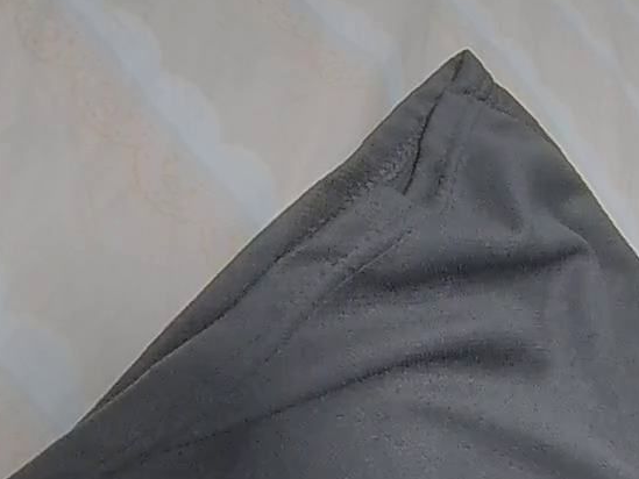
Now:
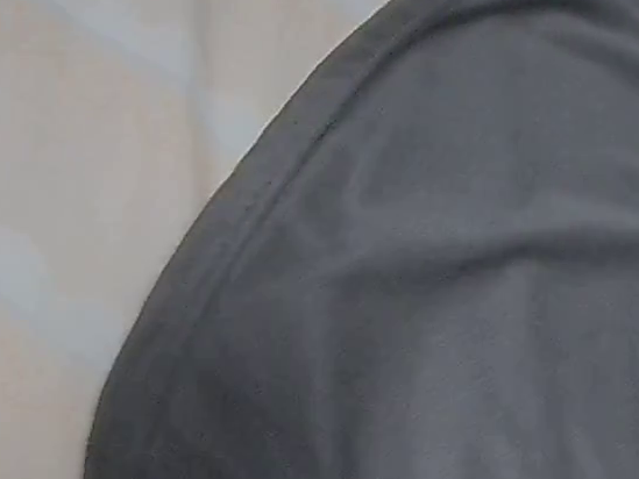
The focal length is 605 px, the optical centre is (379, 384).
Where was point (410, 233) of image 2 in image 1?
out of view
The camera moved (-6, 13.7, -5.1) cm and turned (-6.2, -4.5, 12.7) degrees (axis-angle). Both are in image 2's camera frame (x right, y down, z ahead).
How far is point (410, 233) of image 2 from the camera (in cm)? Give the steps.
Same point in image 1: out of view, so can't triangulate
Depth by eye ≈ 18.0 cm
